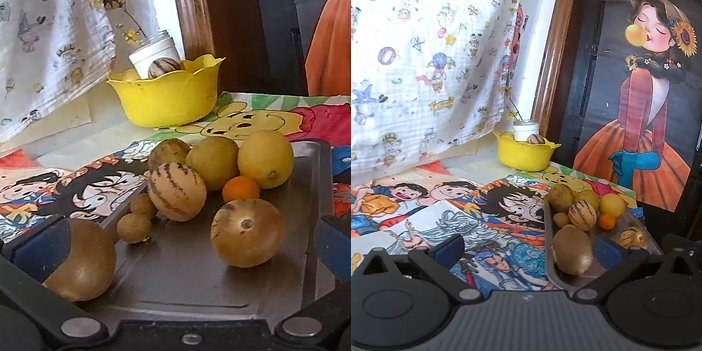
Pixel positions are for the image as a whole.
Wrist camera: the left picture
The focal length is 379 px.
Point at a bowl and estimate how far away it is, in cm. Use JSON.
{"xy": [168, 96], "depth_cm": 59.6}
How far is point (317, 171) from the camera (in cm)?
34.2
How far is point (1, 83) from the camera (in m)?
0.517
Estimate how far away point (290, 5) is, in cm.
84.2
